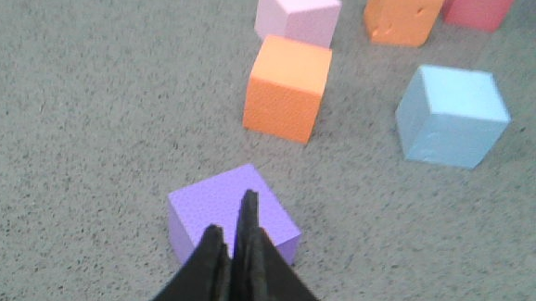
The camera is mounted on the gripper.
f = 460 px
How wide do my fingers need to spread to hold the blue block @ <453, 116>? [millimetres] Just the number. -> 90
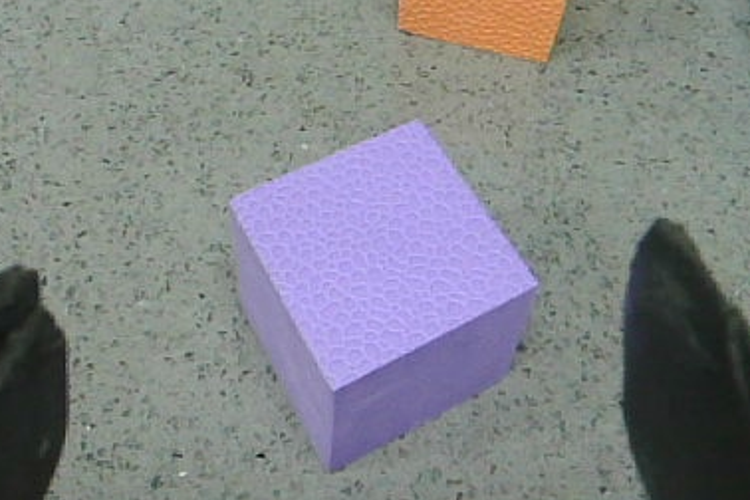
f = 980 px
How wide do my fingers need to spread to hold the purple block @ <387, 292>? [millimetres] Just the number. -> 74
